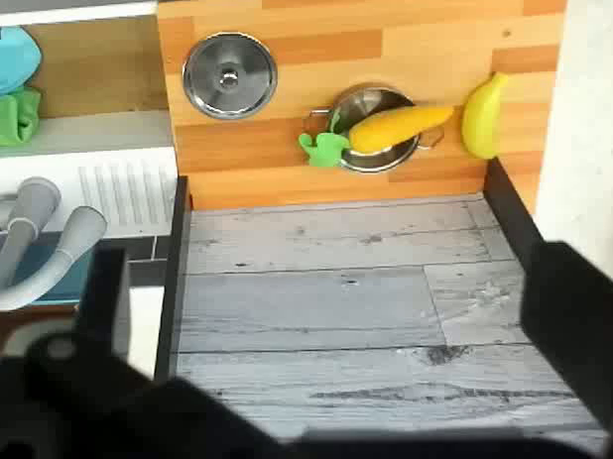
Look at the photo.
Q1. When the yellow banana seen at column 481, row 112 is spotted before the round metal lid during a straight side-to-side glance across the photo, toward which side, right or left, is the glance moving? Answer in JSON.
A1. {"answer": "left"}

Q2. Turned a quarter turn counterclockwise, would the round metal lid sit above the yellow banana in the picture? Answer in JSON.
A2. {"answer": "no"}

